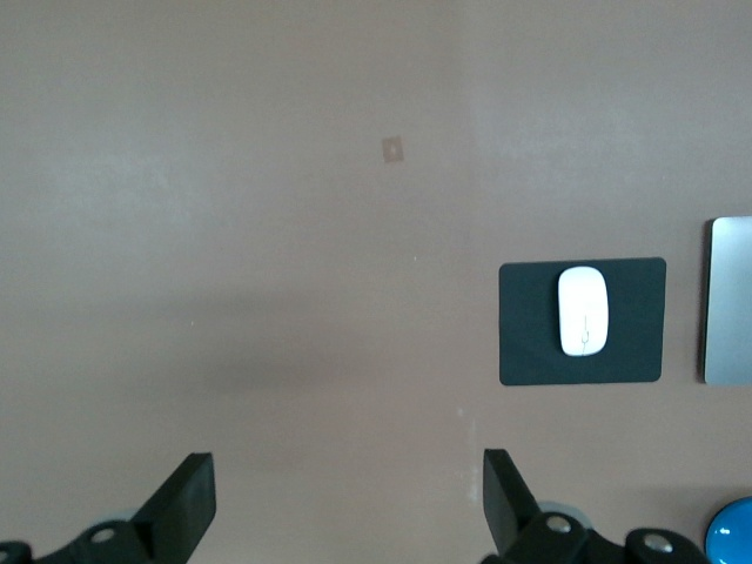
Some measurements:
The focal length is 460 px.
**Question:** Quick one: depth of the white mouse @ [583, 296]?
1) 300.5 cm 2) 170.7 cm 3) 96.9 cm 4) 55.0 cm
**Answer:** 4

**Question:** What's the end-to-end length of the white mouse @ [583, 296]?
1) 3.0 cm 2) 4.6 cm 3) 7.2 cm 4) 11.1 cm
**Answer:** 4

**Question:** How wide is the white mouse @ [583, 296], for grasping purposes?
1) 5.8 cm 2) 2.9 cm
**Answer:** 1

